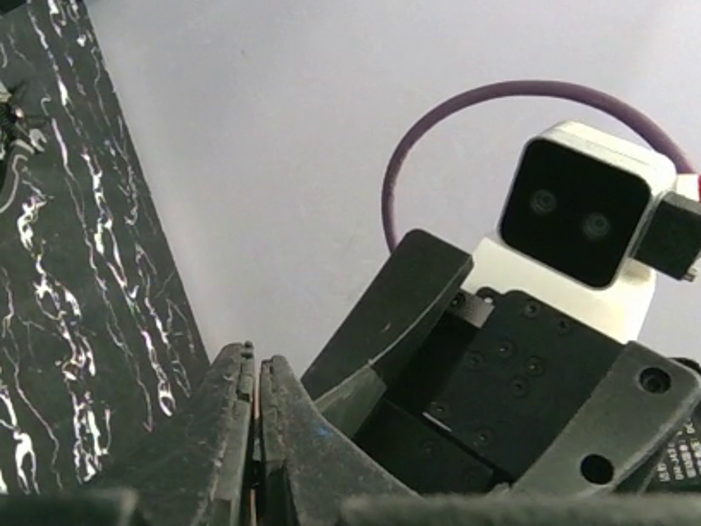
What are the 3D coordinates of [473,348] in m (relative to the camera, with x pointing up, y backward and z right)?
(-0.026, -0.234, 0.037)

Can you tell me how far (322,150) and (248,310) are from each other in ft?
0.665

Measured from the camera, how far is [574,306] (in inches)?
9.64

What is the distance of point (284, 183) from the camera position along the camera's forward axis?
0.838 m

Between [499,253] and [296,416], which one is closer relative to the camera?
[296,416]

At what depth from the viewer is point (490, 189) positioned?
31.23 inches

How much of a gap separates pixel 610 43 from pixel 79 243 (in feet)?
1.778

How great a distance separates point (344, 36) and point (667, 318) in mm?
435

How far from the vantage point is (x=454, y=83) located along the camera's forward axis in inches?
31.08

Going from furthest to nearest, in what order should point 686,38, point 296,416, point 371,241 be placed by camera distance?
point 371,241 → point 686,38 → point 296,416

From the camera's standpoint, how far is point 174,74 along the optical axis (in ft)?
2.807

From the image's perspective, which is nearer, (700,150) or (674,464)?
(674,464)

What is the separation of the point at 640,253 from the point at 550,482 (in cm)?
8.8

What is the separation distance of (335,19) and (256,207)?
222mm

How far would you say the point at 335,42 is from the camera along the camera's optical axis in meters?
0.812

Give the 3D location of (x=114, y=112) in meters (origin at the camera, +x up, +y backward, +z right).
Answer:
(0.170, -0.821, -0.268)

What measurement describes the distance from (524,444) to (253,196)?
66.2 centimetres

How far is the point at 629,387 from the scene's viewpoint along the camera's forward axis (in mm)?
205

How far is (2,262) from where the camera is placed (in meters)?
0.563

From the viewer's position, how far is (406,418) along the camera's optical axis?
0.227 metres

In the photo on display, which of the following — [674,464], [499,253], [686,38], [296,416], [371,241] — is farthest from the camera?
[371,241]

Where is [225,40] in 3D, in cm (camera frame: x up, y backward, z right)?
(25.3, -83.9, -14.3)
